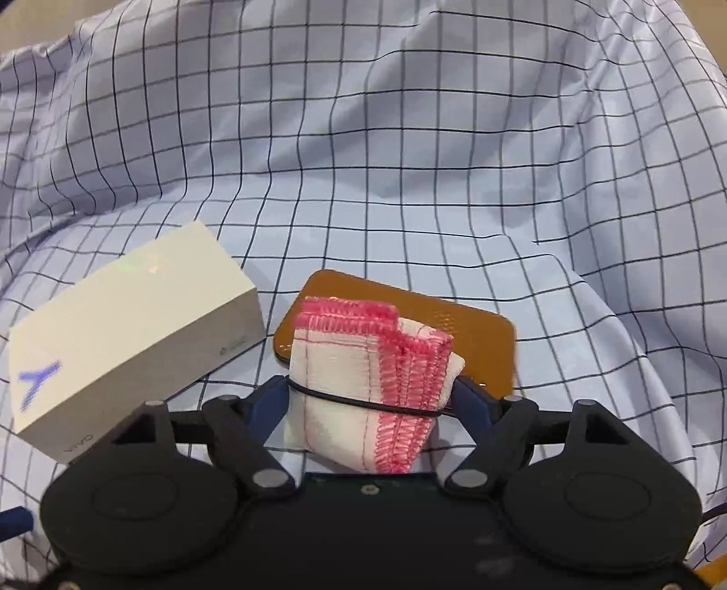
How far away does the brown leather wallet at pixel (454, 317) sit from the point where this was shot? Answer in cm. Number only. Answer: 22.3
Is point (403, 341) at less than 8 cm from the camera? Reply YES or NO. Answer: NO
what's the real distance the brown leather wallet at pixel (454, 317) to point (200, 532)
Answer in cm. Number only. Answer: 20.3
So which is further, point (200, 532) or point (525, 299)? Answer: point (525, 299)
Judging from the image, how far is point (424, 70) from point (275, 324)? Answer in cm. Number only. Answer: 25.7
